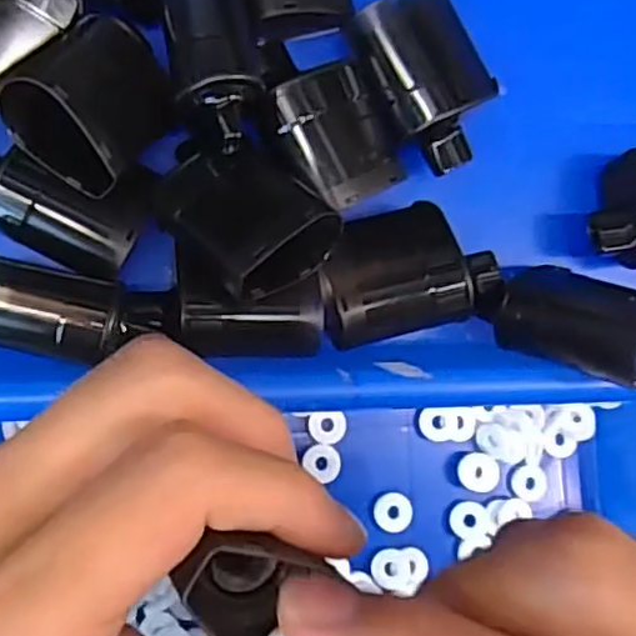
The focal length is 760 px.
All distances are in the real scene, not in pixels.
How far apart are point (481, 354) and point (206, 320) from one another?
3.36 inches

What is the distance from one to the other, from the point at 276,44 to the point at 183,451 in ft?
0.481

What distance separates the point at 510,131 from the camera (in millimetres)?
264

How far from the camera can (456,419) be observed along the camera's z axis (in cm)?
28.3

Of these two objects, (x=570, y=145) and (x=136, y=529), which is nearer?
(x=136, y=529)

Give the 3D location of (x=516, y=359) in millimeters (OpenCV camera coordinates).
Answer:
(60, 12, 239)

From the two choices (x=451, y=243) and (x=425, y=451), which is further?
(x=425, y=451)

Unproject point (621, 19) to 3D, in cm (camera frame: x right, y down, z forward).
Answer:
(10.7, -10.6, 27.9)

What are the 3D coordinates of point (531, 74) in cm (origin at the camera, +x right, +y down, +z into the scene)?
(7.3, -8.4, 26.9)

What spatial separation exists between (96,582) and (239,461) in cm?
3.1

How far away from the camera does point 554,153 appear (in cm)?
26.9

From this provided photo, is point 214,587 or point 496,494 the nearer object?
point 214,587

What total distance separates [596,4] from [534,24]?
2.5 centimetres

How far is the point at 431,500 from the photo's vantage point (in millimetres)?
282

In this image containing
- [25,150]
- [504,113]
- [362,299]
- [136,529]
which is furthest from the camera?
[504,113]

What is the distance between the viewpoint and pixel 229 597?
0.135m

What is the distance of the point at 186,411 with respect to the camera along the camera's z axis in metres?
0.141

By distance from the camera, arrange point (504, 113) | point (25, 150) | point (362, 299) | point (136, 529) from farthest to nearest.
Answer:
point (504, 113) > point (362, 299) > point (25, 150) > point (136, 529)

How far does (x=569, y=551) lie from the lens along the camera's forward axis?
0.122 meters

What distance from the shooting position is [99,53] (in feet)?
0.714

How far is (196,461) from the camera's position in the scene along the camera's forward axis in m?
0.128

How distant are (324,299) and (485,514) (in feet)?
0.375

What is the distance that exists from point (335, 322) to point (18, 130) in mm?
104
